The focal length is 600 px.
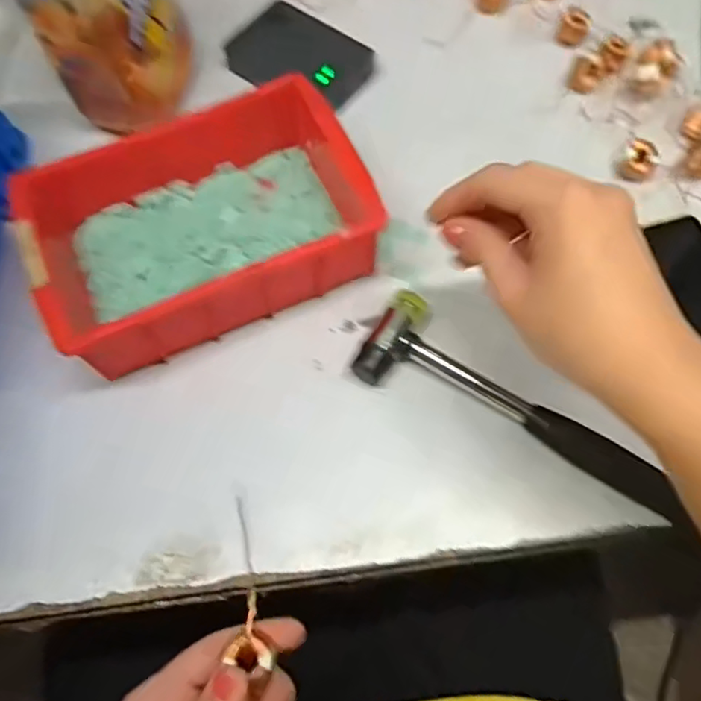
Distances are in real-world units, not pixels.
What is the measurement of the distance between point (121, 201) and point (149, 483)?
0.220 meters

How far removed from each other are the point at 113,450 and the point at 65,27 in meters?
0.285

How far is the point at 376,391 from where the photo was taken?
372 mm

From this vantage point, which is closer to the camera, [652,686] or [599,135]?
[599,135]

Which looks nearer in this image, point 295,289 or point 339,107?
point 295,289

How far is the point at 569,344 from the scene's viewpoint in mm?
241

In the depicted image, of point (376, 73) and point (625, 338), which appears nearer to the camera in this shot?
point (625, 338)

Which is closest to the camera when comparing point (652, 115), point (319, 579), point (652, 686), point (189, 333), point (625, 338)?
point (625, 338)

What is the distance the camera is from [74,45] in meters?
0.380

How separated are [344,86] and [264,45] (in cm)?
7.1

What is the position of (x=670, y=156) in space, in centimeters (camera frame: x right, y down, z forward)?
(22.5, -13.6, 42.4)

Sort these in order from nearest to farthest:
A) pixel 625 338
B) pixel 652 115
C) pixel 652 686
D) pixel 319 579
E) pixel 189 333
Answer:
pixel 625 338 < pixel 319 579 < pixel 189 333 < pixel 652 115 < pixel 652 686

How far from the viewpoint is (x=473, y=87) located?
464 mm

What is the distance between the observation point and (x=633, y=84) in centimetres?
44.0

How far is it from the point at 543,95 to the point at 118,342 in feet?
1.169

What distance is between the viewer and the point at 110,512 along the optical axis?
47.9cm

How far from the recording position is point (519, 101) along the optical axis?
46.0 cm

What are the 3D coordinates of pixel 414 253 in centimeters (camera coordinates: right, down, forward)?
(4.4, -6.6, 41.2)

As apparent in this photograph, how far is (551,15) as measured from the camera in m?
0.496

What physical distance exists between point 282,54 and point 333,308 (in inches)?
8.37

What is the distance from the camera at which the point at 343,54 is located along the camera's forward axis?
1.525ft

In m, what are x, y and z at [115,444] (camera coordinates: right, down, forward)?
(-0.176, 0.071, 0.445)

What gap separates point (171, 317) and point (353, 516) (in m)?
0.165
